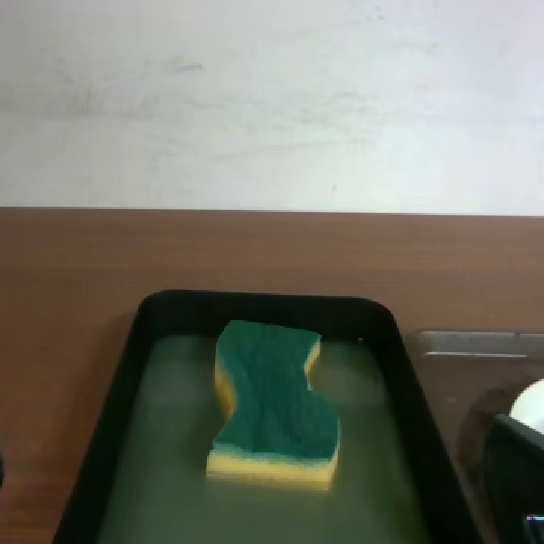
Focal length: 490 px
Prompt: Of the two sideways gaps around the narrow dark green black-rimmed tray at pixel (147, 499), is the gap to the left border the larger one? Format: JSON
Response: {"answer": "no"}

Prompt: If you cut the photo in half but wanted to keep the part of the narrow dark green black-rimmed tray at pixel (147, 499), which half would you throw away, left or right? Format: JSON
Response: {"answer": "right"}

